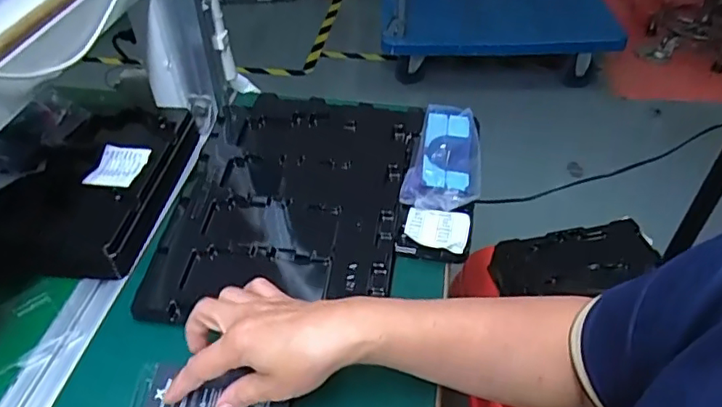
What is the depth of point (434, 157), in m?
0.590
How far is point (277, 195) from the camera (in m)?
0.586
